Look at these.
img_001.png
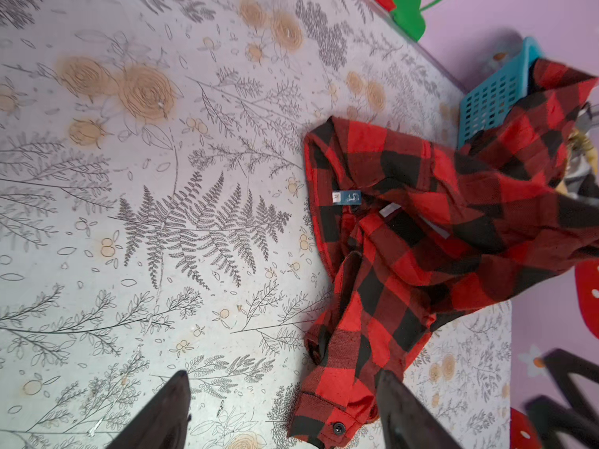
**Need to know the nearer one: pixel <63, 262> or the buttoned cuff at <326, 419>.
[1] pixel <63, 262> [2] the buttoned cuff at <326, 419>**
[1]

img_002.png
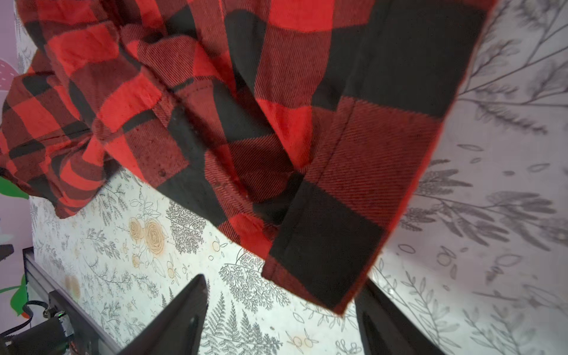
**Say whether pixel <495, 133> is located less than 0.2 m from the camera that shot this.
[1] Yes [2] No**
[1]

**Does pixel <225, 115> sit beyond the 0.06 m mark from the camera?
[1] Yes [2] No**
[1]

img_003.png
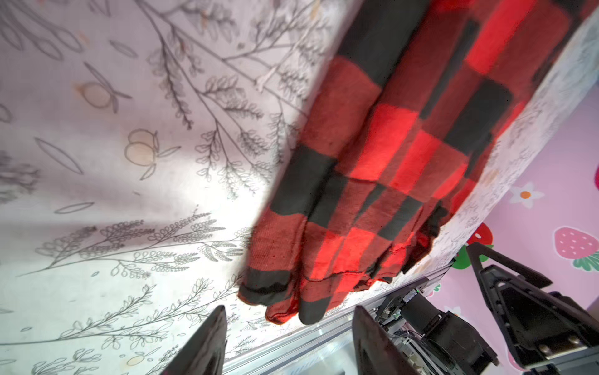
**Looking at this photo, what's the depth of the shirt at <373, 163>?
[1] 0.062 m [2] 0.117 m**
[2]

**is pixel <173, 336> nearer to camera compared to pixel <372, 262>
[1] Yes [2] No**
[1]

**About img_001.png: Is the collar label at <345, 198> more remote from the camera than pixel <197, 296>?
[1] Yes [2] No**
[1]

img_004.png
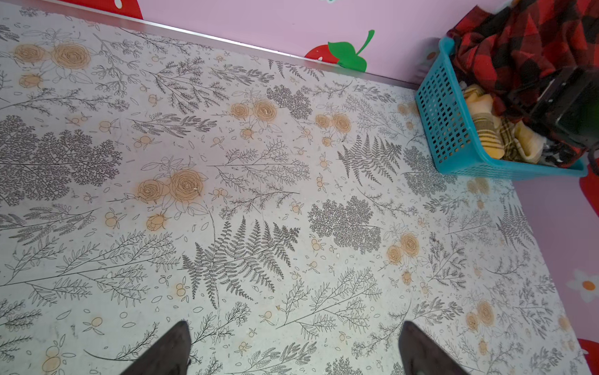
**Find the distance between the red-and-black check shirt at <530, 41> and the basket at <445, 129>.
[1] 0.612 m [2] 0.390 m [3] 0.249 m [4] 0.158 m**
[4]

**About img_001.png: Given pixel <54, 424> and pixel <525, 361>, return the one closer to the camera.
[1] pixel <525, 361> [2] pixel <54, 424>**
[2]

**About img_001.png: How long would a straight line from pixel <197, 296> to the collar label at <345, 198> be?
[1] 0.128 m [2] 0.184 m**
[2]

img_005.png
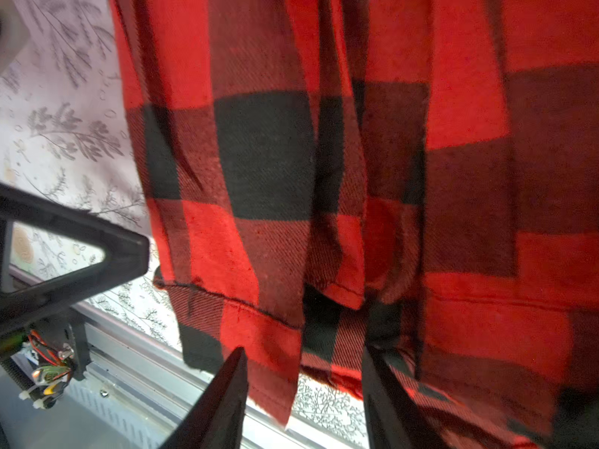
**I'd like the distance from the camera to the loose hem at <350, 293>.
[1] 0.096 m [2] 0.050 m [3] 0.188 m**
[1]

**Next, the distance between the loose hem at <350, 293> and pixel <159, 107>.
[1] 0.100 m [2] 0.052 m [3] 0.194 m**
[1]

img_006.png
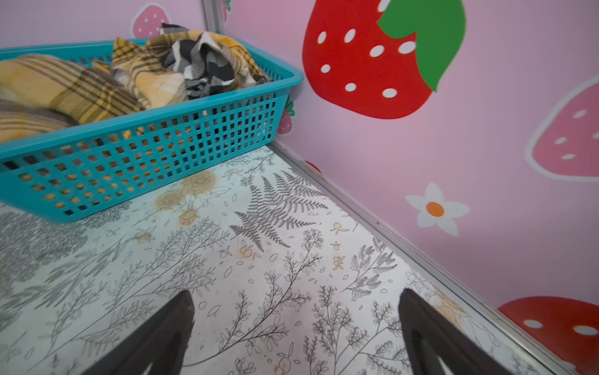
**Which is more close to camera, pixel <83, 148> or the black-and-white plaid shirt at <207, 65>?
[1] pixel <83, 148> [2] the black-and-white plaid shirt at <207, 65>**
[1]

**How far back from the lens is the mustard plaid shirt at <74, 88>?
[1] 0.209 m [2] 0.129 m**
[1]

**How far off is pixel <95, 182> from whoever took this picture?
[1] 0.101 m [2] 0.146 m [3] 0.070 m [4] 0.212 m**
[4]

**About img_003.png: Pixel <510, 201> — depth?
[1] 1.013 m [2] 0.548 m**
[2]

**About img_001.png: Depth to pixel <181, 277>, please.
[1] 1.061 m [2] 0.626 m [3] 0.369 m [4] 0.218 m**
[4]

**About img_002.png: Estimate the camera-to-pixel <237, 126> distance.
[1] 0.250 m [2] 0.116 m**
[2]

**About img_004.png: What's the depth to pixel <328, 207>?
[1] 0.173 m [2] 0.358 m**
[2]

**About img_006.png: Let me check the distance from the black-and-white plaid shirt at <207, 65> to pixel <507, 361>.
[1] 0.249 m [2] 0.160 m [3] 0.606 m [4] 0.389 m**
[4]

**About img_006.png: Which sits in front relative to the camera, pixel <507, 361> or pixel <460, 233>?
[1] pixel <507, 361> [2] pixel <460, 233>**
[1]

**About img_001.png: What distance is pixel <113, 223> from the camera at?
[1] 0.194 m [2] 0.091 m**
[1]

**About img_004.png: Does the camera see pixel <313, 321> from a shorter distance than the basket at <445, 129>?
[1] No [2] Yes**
[2]

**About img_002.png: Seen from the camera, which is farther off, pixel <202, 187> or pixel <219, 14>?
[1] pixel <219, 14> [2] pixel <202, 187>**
[1]

